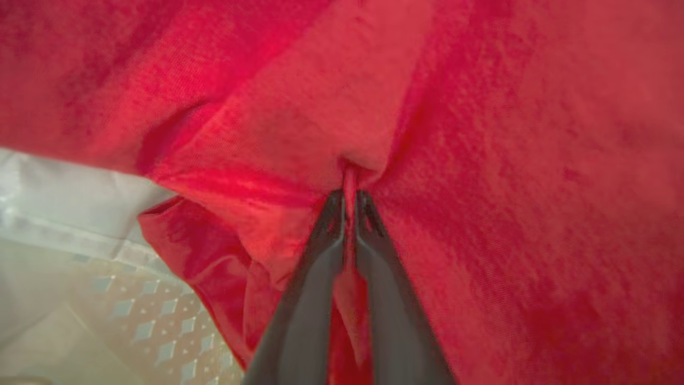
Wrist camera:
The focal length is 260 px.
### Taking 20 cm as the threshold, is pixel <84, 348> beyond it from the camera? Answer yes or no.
no

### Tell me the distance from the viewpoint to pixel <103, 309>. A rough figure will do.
10 cm

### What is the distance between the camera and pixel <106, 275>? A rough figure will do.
10 cm

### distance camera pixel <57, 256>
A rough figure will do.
9 cm

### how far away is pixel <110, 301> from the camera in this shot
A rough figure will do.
10 cm

